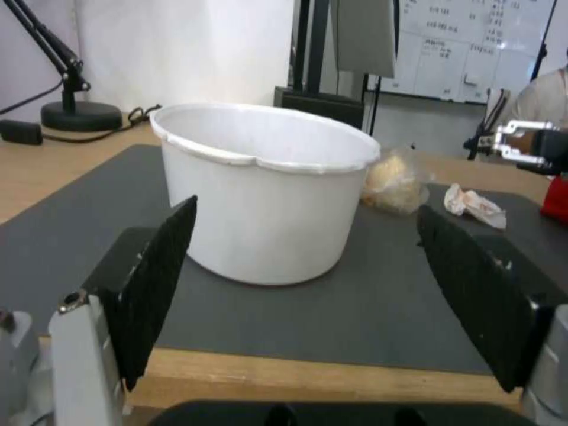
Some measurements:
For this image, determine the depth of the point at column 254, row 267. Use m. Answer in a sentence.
The point at column 254, row 267 lies at roughly 0.24 m from the camera.
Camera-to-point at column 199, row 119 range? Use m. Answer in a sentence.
From where the picture was taken, the point at column 199, row 119 is about 0.35 m away.
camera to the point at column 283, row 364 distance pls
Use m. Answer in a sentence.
Looking through the camera, the point at column 283, row 364 is about 0.20 m away.
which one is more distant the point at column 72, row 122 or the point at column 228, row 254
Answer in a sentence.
Of the point at column 72, row 122 and the point at column 228, row 254, the one sitting further away is the point at column 72, row 122.
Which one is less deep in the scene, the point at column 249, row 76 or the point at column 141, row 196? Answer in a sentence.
Between the point at column 249, row 76 and the point at column 141, row 196, the lens is nearest to the point at column 141, row 196.
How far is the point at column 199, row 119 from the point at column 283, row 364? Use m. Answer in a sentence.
The Euclidean distance from the point at column 199, row 119 to the point at column 283, row 364 measures 0.25 m.
